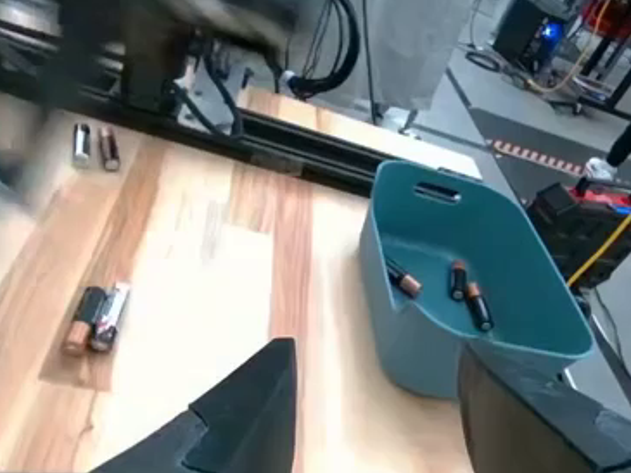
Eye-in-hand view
the spot at pixel [19, 159] or the spot at pixel [436, 252] nearer to camera
spot at pixel [19, 159]
How far off is the spot at pixel [339, 40] from whoever took this picture? (Unit: m) Number only.
1.294
What's the range from the camera to the spot at pixel [533, 171]? (Unit: m) Number only.
3.053
Is distance camera to the spot at pixel [405, 370] smaller than 0.66 m?
Yes.
How far away from the viewer does the spot at pixel [490, 245] sit? (Unit: m) Number only.
0.517
The spot at pixel [576, 128] closer than 6 m to the lens?
Yes.
